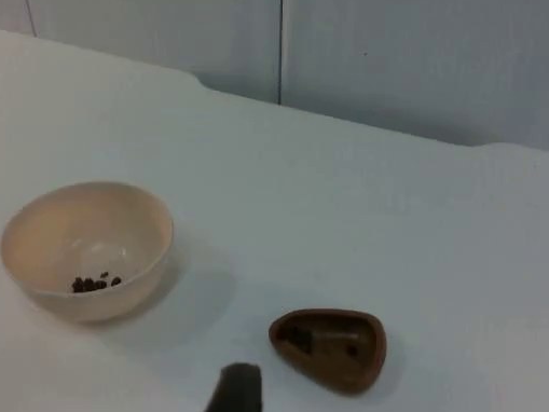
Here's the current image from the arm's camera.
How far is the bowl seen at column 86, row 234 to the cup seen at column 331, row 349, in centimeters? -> 25.5
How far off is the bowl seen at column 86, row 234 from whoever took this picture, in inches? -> 24.3
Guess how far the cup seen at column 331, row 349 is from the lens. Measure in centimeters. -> 53.8
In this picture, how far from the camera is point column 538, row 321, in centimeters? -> 57.8
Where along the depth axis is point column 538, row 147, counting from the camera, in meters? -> 0.786
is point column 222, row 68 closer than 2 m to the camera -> Yes.
